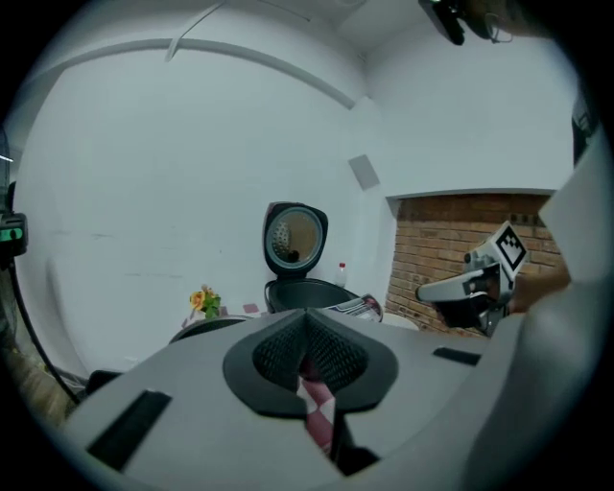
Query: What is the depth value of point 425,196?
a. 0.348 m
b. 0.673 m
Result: b
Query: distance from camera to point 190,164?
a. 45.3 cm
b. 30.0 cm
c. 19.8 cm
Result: a
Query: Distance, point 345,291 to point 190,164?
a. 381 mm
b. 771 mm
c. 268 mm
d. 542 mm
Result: b
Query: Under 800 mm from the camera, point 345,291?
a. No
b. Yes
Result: b
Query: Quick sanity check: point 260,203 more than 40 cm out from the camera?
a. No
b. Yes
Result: b
